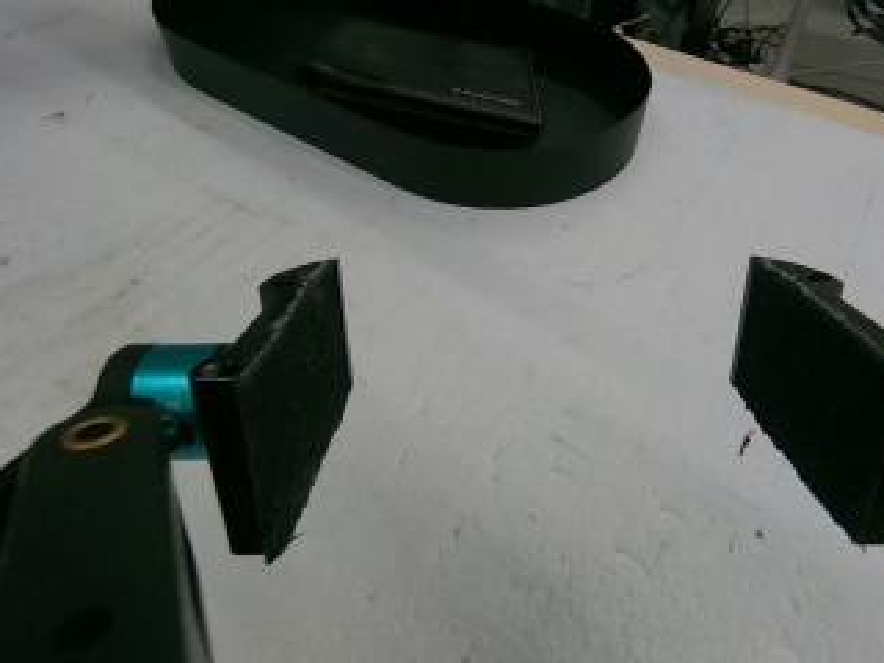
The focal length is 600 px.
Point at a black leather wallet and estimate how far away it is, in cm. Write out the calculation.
Location: (390, 67)
Edges: (312, 54), (537, 97)
Apparent span = sqrt((537 - 312)**2 + (97 - 54)**2) = 229 px
Actual span ~ 10.7 cm
Distance = focal length * actual span / apparent span = 600 * 10.7 / 229 = 28.0 cm
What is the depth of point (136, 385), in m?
0.081
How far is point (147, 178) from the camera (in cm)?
27.3
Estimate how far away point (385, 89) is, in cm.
26.6
